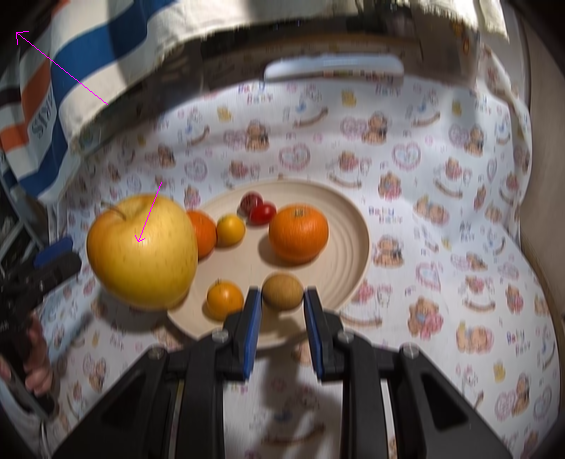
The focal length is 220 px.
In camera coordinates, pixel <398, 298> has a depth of fifteen centimetres.
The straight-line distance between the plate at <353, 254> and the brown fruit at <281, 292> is nine centimetres.
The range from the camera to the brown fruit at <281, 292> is eleven centimetres.
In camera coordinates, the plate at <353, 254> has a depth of eighteen centimetres.
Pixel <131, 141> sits twenty-three centimetres from the camera.
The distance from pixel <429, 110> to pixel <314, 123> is thirteen centimetres.
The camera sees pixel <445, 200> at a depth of twenty centimetres.
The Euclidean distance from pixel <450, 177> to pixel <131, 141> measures forty-two centimetres.
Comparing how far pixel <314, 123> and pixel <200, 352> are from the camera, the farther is pixel <314, 123>.
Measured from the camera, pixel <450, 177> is nineteen centimetres away.
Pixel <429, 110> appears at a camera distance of sixteen centimetres.
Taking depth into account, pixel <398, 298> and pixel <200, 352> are fifteen centimetres apart.
